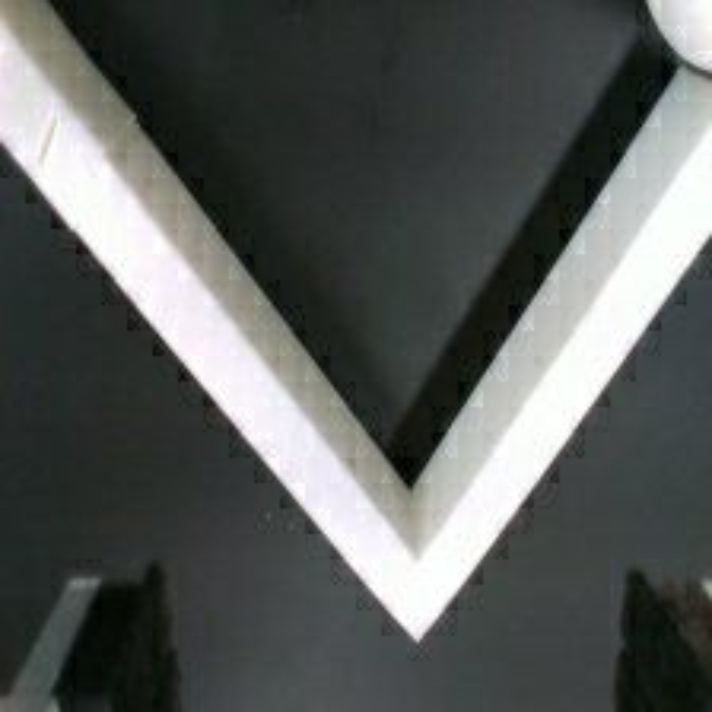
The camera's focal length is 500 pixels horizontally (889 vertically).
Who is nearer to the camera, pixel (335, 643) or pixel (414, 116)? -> Pixel (414, 116).
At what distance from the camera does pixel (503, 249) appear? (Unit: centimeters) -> 21.5 cm.
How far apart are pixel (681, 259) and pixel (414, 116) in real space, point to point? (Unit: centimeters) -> 10.3 cm.
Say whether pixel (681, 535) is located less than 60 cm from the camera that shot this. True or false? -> True.
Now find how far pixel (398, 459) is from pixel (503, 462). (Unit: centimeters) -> 5.3 cm.
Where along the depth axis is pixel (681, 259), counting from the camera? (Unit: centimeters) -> 18.5 cm.
